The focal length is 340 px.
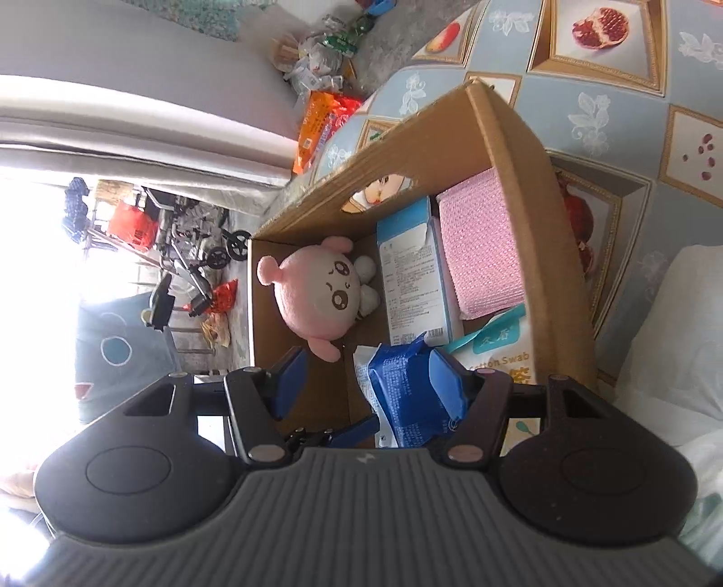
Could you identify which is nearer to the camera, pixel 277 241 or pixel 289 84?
pixel 277 241

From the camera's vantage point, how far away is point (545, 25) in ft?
0.778

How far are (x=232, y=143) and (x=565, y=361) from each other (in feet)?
5.327

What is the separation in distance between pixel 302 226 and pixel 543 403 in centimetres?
29.3

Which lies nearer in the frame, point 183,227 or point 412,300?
point 412,300

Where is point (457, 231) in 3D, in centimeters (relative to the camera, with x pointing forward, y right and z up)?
(25.9, 7.3, 3.9)

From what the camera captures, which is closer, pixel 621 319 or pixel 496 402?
pixel 496 402

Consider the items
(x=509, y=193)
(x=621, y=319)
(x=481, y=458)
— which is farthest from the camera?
(x=621, y=319)

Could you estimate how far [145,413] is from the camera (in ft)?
0.222

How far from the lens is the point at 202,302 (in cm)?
188.9

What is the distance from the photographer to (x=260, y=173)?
4.890 feet

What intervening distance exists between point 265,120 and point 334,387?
136.0 centimetres

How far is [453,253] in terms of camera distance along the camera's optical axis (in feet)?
0.855

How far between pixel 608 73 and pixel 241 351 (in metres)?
2.076

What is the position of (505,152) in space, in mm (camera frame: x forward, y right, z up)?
(152, 72, 65)

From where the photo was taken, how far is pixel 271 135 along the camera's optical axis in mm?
1362

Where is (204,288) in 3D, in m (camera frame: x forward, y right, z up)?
(1.853, -0.965, -0.053)

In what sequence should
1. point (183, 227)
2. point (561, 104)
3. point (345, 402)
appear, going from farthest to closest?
point (183, 227) > point (345, 402) > point (561, 104)

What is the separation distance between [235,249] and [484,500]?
1.894 metres

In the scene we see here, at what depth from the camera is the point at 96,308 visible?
1880 millimetres

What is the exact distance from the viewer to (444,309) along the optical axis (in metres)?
0.267

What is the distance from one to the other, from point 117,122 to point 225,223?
1.040 metres

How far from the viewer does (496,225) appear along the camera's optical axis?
23.4 centimetres
